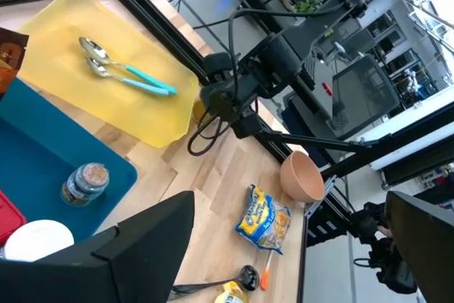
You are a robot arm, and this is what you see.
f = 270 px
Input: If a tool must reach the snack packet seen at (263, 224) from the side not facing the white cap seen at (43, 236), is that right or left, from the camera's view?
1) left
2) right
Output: 2)
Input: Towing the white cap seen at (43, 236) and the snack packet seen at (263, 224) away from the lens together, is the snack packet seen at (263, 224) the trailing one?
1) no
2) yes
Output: 1)
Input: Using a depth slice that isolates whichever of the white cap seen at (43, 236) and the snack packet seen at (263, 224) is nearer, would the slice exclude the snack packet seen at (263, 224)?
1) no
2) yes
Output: 2)
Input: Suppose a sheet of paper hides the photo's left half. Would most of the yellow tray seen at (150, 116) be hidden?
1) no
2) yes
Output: 2)
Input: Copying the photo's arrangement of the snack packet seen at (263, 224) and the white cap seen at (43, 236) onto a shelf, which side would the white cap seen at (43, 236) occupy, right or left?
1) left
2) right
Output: 1)
